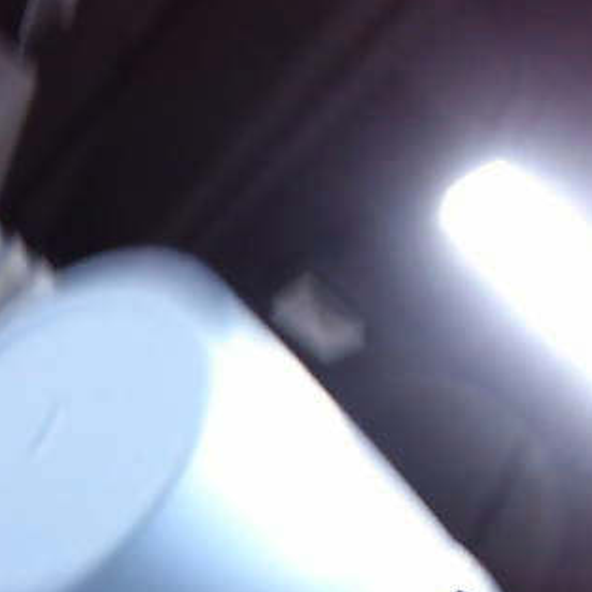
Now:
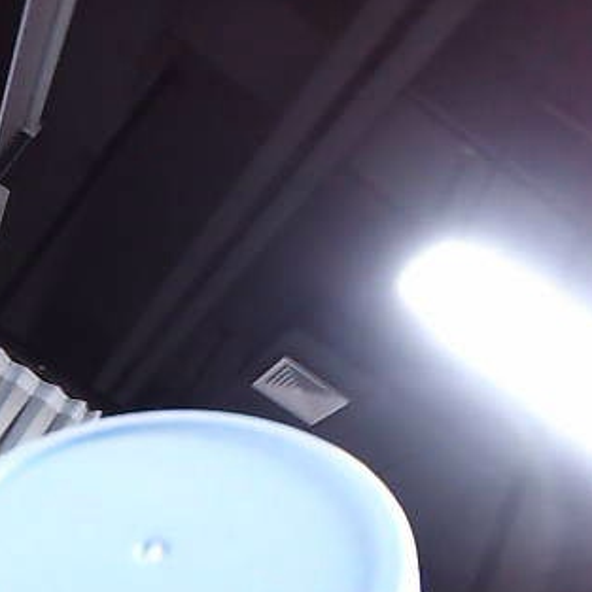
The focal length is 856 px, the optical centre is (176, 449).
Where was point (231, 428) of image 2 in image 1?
moved
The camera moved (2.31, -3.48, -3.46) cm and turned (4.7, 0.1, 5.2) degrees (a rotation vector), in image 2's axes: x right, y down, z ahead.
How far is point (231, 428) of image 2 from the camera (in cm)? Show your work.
In image 1: it moved, so can't triangulate
Depth by eye ≈ 10.8 cm
